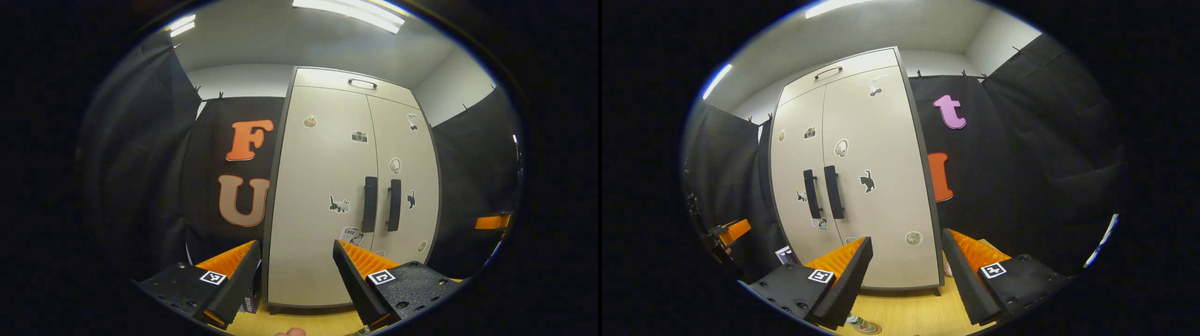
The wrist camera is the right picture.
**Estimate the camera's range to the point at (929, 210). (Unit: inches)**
13.4in

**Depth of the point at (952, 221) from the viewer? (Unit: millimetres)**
847mm

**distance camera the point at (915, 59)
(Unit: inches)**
41.7in

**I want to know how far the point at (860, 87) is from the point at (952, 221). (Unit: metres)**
0.913m

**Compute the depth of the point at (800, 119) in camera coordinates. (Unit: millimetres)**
366mm

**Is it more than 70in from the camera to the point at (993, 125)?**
No

